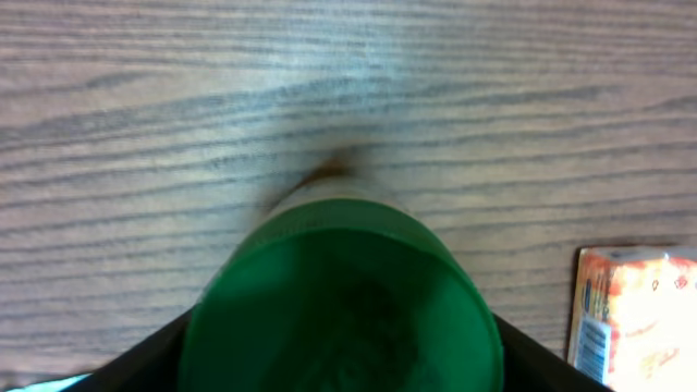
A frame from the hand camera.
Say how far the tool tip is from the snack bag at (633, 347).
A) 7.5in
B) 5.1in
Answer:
B
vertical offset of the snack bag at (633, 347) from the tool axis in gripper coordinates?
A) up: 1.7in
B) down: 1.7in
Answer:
B
